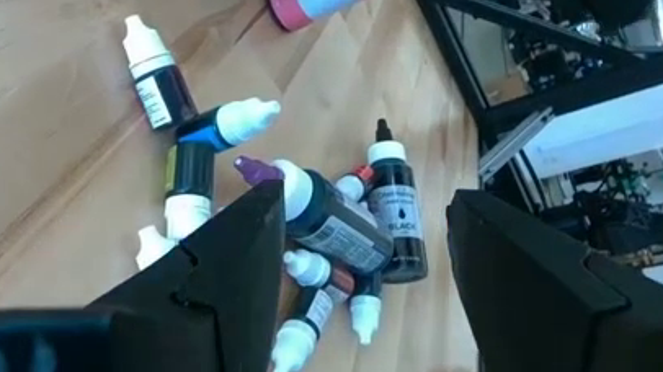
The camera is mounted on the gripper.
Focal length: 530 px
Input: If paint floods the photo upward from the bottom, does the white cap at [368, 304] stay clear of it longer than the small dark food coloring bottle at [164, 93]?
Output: No.
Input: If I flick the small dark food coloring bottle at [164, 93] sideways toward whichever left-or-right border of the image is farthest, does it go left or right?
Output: Right.
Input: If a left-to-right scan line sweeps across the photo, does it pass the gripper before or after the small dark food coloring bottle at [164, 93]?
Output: After.
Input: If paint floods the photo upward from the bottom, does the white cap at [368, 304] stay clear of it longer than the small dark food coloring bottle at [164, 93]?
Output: No.
